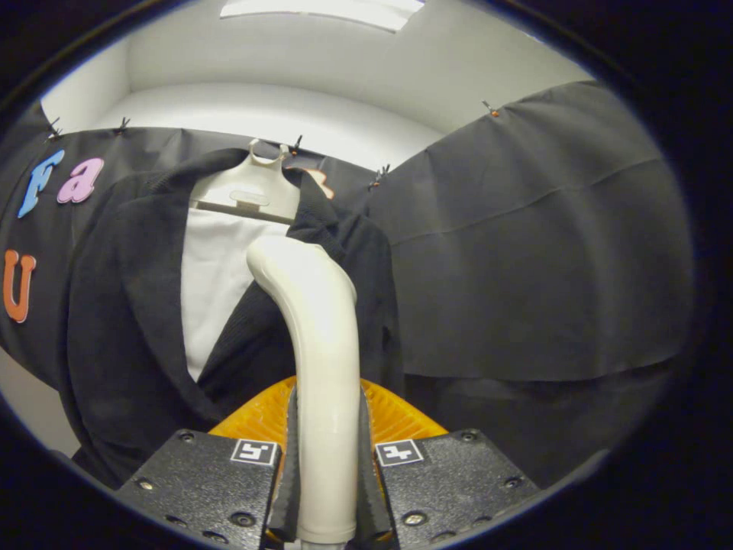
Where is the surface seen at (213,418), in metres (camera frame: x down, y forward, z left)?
(0.146, 0.147, 0.128)

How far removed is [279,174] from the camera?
30.1cm

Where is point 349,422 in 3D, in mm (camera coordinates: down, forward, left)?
(74, 90, 5)

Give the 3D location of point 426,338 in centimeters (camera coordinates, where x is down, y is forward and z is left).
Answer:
(17.2, 56.5, -14.8)

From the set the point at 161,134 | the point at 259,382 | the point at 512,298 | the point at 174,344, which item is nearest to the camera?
the point at 174,344

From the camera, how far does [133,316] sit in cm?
13.0

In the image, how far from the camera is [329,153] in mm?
1013

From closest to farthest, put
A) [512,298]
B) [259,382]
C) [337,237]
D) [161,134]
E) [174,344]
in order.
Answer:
[174,344], [259,382], [337,237], [512,298], [161,134]

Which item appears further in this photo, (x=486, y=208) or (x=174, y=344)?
(x=486, y=208)

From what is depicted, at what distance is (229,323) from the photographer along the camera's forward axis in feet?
0.614

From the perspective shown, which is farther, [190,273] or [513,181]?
[513,181]

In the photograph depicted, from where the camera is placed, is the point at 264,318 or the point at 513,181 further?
the point at 513,181

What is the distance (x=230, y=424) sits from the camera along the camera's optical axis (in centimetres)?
7.0

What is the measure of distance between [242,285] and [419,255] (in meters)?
0.529

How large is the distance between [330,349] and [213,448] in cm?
7.6

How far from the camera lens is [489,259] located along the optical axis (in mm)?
467

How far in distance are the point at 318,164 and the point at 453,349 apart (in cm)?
97.2

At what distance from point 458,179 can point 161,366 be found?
2.345 ft

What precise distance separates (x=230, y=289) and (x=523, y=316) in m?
0.453

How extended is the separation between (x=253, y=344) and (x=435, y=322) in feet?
1.478

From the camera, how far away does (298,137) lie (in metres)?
0.931

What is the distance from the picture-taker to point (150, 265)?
15.7 cm

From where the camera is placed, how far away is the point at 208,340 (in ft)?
0.590
